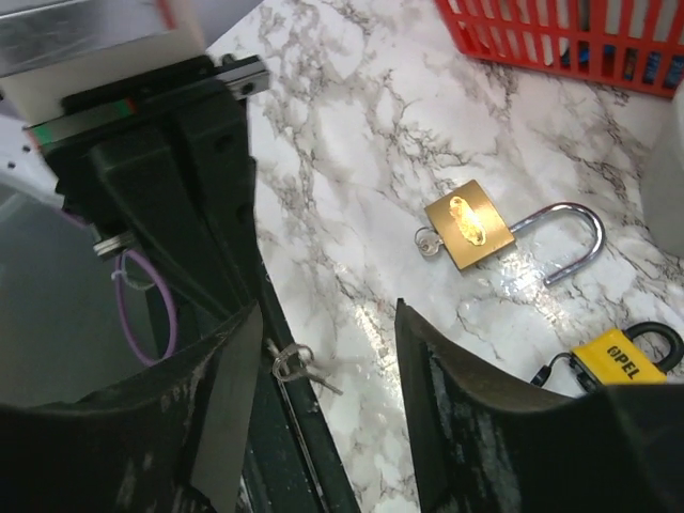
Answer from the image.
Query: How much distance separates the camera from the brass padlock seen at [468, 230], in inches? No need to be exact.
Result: 14
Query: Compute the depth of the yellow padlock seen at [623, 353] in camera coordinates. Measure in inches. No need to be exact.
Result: 11
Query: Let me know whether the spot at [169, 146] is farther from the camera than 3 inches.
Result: Yes.
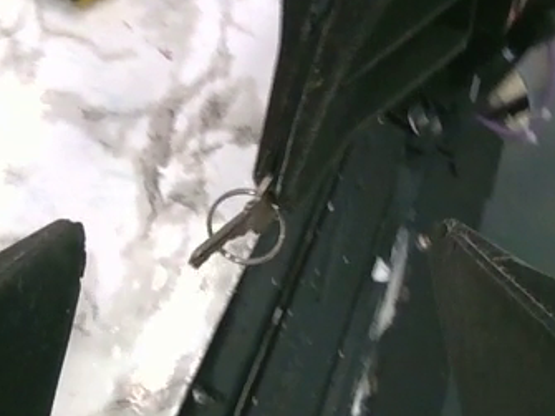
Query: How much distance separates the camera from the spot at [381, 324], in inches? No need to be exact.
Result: 17
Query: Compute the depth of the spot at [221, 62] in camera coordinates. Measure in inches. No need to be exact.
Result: 17
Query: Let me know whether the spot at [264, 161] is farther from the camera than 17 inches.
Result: No.
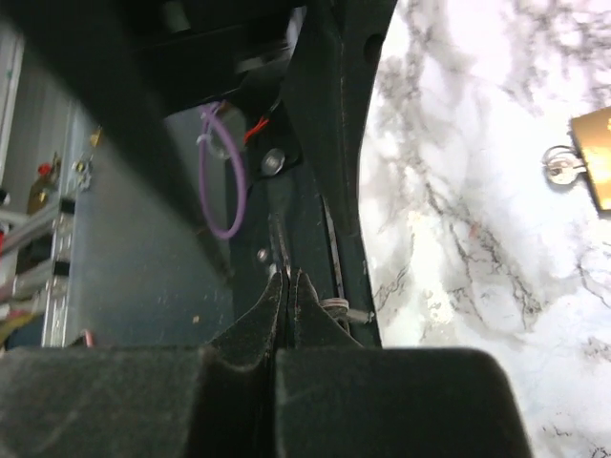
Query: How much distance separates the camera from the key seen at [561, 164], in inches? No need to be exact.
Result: 10
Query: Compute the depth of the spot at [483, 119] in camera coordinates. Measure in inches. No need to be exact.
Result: 12
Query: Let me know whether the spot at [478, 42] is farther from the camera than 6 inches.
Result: Yes.
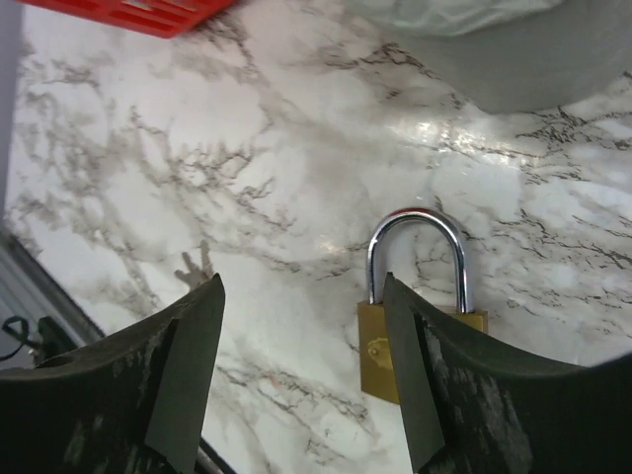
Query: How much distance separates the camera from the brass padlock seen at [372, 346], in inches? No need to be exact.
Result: 8
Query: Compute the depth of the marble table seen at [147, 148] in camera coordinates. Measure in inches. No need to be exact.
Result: 13
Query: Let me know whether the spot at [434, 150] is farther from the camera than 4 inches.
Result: Yes.
